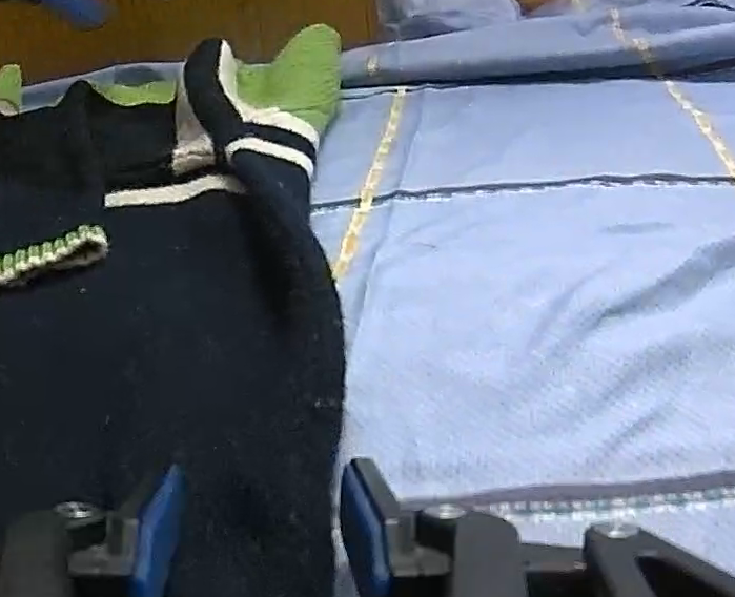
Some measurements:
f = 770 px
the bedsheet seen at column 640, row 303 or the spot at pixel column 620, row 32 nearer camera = bedsheet seen at column 640, row 303
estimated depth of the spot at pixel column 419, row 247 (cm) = 32
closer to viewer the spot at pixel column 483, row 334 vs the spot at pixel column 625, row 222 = spot at pixel column 483, row 334
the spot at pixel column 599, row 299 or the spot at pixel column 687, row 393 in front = spot at pixel column 687, row 393
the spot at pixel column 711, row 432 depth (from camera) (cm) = 21
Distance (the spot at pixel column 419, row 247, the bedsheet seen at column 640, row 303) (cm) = 9
